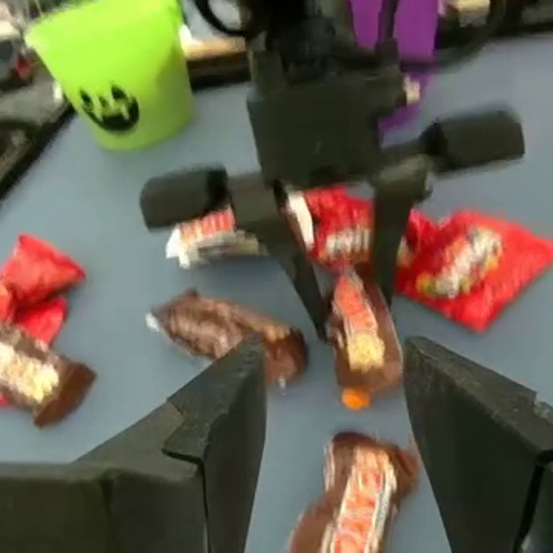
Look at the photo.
Prompt: If a divider were set up midway between the brown candy at (363, 335) and the brown Payday bar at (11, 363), which compartment would the brown candy at (363, 335) end up in, from the camera's view: left or right?
Response: right

Prompt: To remove the brown candy at (363, 335) from the shot by discarding one half, right or left, which half goes?
Response: right

Prompt: To protect a centred gripper from the brown Payday bar, on which side should a bumper pad go, right or left?
Response: left

